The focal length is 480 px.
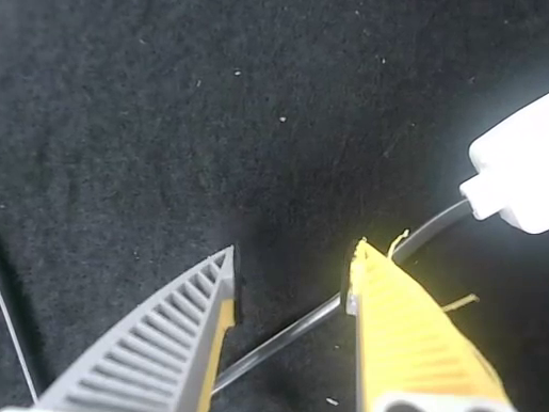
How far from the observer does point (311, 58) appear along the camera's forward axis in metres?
0.136

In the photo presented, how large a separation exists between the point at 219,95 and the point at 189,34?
18mm

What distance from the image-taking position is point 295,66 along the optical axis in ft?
0.448

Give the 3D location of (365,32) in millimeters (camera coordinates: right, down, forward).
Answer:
(26, -49, 136)

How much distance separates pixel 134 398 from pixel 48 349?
0.076m

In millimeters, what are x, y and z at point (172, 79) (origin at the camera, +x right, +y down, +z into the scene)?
(-29, -35, 136)

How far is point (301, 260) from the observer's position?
0.467 feet

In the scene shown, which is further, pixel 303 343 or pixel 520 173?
pixel 303 343

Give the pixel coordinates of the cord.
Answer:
[279,342]

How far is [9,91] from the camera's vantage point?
0.136 m

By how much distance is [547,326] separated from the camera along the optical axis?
14.5cm

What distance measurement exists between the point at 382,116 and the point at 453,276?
5.2cm

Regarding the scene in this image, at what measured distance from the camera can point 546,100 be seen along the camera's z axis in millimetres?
121

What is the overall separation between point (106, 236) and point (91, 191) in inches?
0.53

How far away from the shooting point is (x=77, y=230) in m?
0.141

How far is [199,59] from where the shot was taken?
0.446 feet
